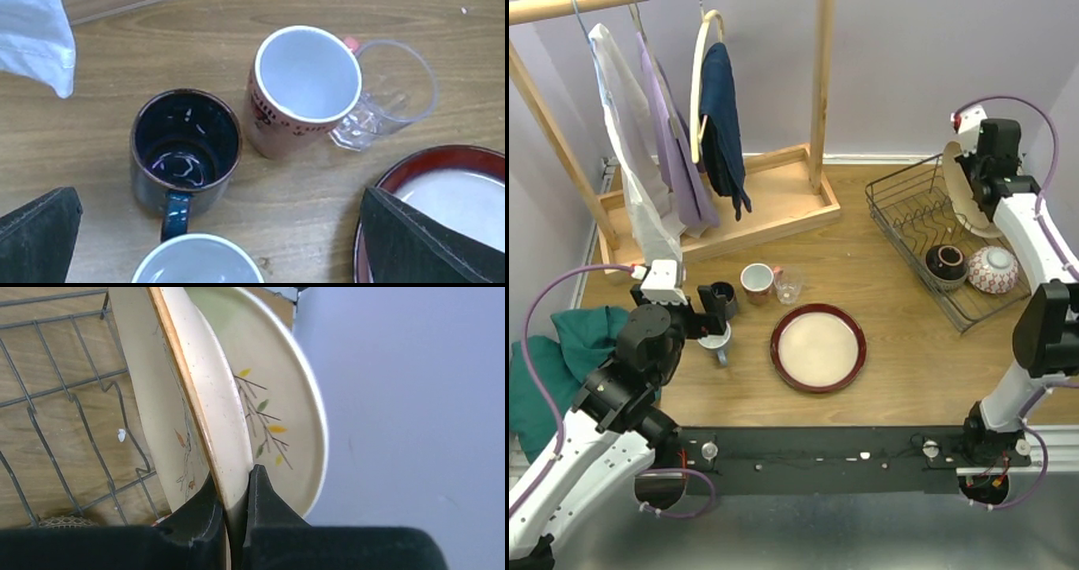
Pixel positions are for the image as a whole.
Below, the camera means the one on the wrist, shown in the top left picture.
How far is the dark mug at (186,145) from my fingertips?
19.9 cm.

How far is the pink mug at (304,87) from my fingertips?
22.4 cm.

